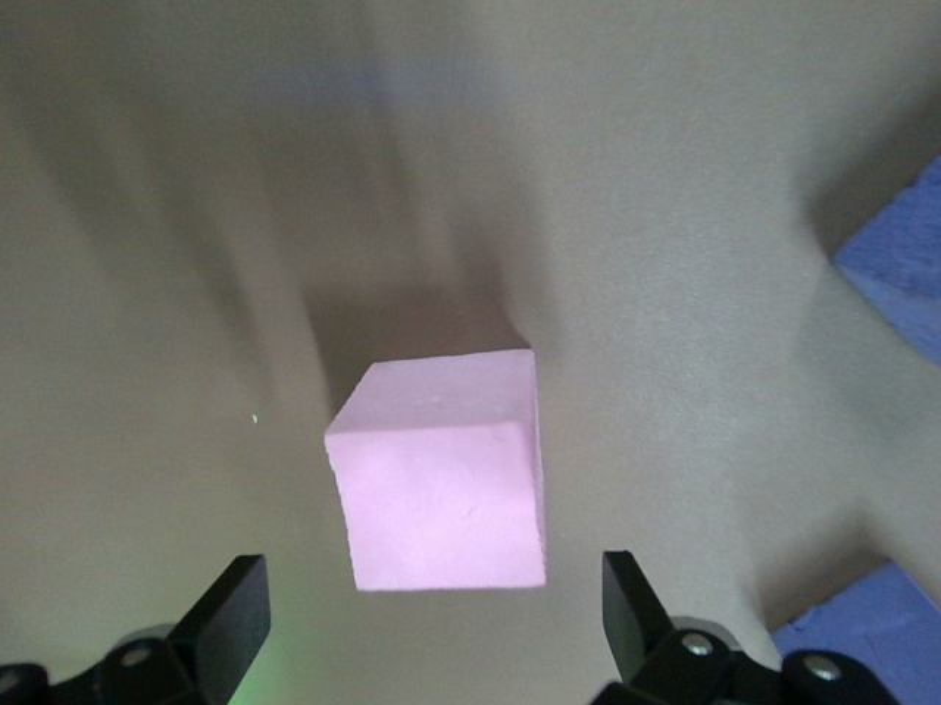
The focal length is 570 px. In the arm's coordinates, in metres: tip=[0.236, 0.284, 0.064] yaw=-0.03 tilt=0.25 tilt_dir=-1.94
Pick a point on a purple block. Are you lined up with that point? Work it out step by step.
Purple block: pixel (884, 623)
Spot straight below the gripper: (438, 551)
Offset right in the picture ≈ 0.168 m
Offset up in the picture ≈ -0.065 m
Picture right, in the arm's axes = (cos(yaw), sin(yaw)) = (cos(-0.03), sin(-0.03)) = (1.000, -0.030)
Picture up, in the arm's axes = (-sin(yaw), cos(yaw)) = (0.030, 1.000)
Move = offset right * picture right + offset up * picture up = 0.168 * (1.000, -0.030) + (-0.065) * (0.030, 1.000) = (0.166, -0.070) m
New position = tip + move = (0.236, 0.284) + (0.166, -0.070) = (0.402, 0.214) m
Distance to move = sqrt(0.166^2 + (-0.070)^2) = 0.180 m
Lined up (within 0.02 m)? 0.180 >= 0.02, so no
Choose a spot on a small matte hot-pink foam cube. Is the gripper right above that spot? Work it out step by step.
Small matte hot-pink foam cube: pixel (433, 444)
Spot straight below the gripper: (438, 551)
Offset right in the picture ≈ 0.000 m
Offset up in the picture ≈ 0.035 m
Picture right, in the arm's axes = (cos(yaw), sin(yaw)) = (cos(-0.03), sin(-0.03)) = (1.000, -0.030)
Picture up, in the arm's axes = (-sin(yaw), cos(yaw)) = (0.030, 1.000)
Move = offset right * picture right + offset up * picture up = 0.000 * (1.000, -0.030) + 0.035 * (0.030, 1.000) = (0.001, 0.035) m
New position = tip + move = (0.236, 0.284) + (0.001, 0.035) = (0.237, 0.319) m
Distance to move = sqrt(0.001^2 + 0.035^2) = 0.035 m
Lined up (within 0.02 m)? 0.035 >= 0.02, so no
